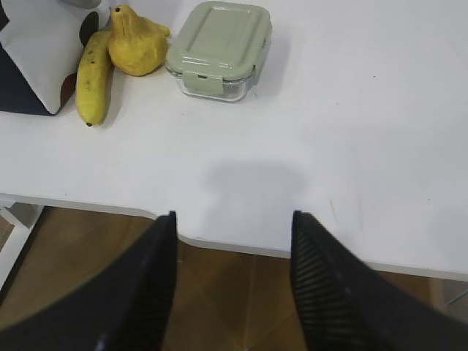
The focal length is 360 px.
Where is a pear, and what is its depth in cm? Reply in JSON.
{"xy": [137, 50], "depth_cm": 43.7}
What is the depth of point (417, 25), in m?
0.516
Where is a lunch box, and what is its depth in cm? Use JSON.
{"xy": [220, 47], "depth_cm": 40.9}
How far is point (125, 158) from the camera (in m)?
0.398
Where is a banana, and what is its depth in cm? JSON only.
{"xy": [93, 83], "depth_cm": 42.0}
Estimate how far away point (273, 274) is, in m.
1.167
